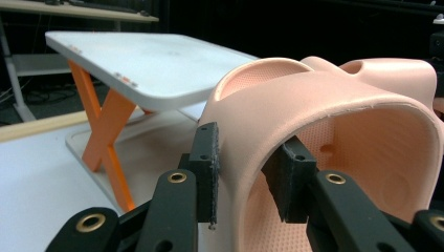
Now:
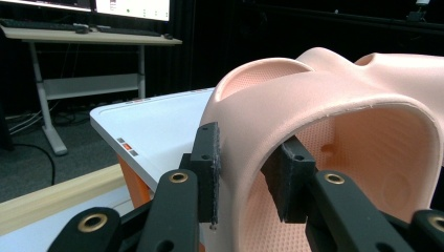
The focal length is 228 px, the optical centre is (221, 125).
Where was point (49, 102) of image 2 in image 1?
[20, 79]
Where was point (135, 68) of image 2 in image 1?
hidden
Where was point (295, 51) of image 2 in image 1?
[269, 29]
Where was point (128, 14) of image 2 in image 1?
out of view
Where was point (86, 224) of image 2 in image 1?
on the gripper
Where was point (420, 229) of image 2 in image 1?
on the gripper
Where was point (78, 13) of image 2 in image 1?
out of view
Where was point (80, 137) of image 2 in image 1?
[55, 114]
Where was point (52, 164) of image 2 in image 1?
hidden
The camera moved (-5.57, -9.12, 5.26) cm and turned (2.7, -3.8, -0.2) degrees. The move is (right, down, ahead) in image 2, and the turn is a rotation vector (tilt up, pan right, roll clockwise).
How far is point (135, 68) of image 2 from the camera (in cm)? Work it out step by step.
Match in image 1: hidden, so can't triangulate
Depth by eye: about 212.3 cm
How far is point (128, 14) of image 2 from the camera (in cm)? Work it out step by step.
Match in image 1: out of view, so can't triangulate
Depth by eye: about 175.0 cm
